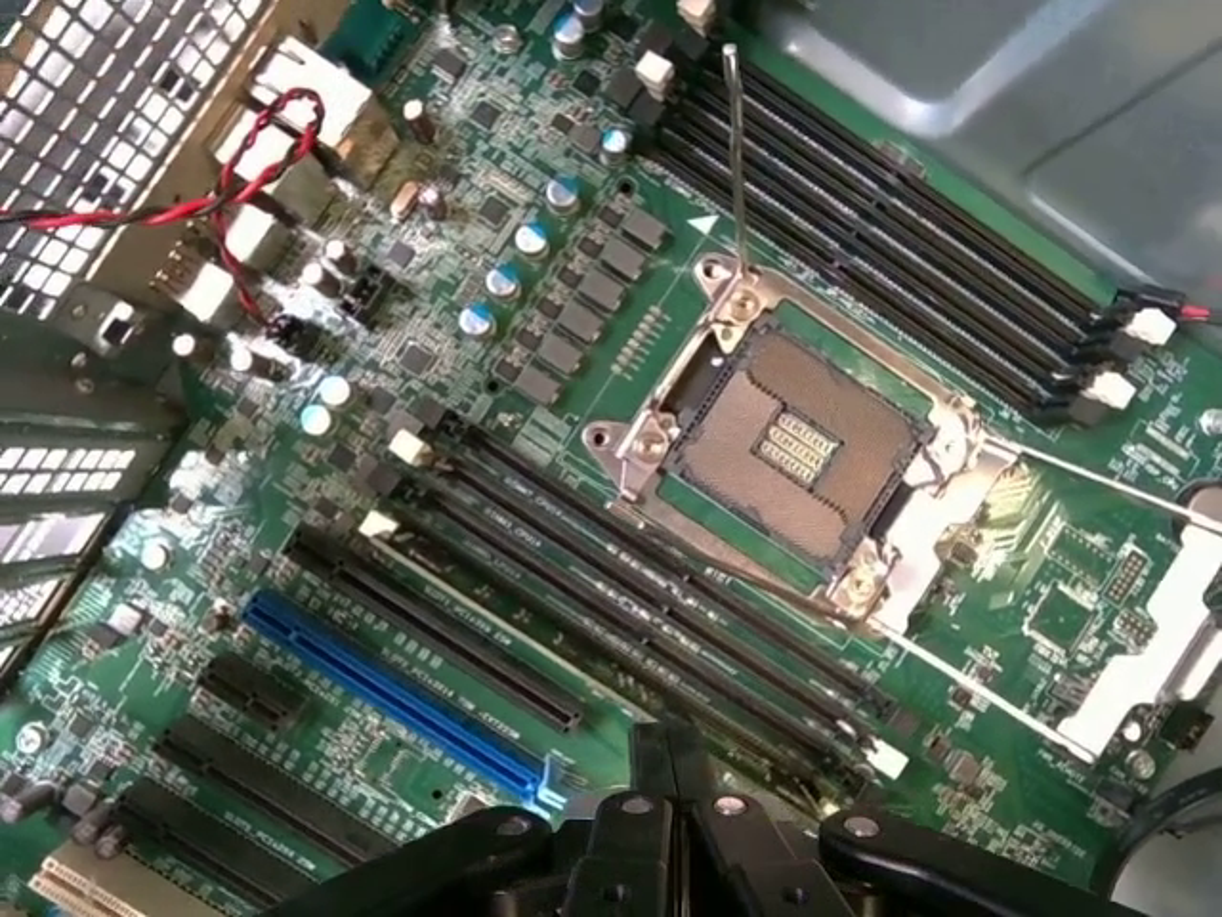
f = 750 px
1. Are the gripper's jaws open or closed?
The gripper's jaws look closed, with their tips together.
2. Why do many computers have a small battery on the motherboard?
It keeps the clock running, and on many boards preserves basic settings, while the computer is unplugged.
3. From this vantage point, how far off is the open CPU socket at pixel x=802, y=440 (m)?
0.211
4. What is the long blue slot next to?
The long blue slot is next to black expansion slots on the green circuit board.
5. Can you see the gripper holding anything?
No, I can't see anything held in the gripper.
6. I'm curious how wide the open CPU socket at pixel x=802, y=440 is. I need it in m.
0.087
